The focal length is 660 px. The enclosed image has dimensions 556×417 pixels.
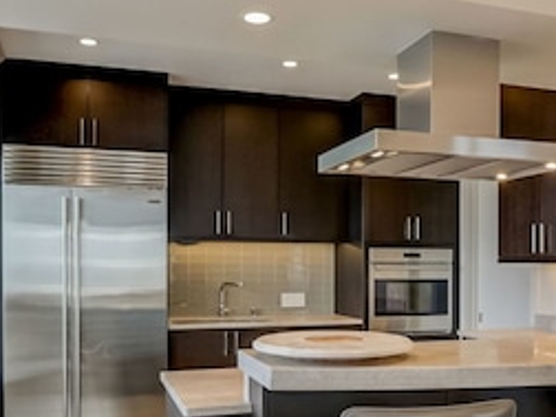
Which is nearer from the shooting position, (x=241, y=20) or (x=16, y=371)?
(x=241, y=20)

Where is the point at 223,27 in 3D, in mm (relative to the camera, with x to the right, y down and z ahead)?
(-199, -684, 2672)

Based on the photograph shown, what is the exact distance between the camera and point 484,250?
18.3 feet

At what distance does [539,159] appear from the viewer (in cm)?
256

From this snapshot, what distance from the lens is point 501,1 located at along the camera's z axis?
236 cm

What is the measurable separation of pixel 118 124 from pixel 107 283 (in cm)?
107

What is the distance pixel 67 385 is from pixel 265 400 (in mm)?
2820

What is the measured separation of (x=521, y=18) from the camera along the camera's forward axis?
247 centimetres

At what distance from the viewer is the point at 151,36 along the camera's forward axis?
2811 mm

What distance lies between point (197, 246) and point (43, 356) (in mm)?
1401

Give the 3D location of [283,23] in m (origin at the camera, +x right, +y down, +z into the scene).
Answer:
(0.03, -0.69, 2.60)

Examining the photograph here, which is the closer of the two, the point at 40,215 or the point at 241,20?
the point at 241,20

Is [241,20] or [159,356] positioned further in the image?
[159,356]

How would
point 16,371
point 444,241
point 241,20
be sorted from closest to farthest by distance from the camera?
point 241,20
point 16,371
point 444,241

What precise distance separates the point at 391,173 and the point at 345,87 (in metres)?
1.86

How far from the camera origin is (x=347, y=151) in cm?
272

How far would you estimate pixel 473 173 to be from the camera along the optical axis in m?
3.01

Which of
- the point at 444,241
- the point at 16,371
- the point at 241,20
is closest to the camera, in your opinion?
the point at 241,20

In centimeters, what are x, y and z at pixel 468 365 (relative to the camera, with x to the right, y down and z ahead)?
(57, 47, 189)

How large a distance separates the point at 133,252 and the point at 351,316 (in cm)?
173

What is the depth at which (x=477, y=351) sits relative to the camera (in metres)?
2.22

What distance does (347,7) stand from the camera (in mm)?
2420

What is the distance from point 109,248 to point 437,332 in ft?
8.33
